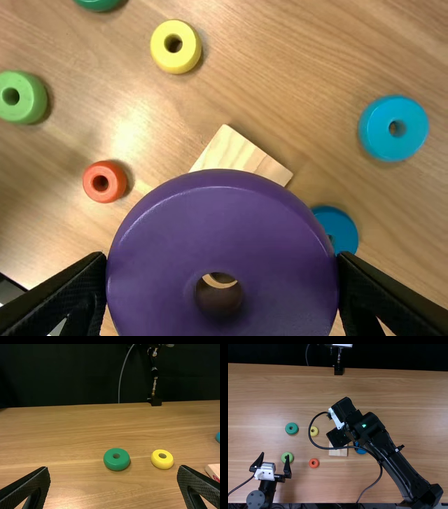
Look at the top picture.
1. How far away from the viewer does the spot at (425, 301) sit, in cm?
6
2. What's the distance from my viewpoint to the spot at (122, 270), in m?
0.08
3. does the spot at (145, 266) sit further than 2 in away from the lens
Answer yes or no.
Yes
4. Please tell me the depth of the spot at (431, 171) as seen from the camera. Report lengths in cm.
27
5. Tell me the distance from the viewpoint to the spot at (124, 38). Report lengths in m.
0.27
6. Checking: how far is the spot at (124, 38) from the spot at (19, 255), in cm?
27
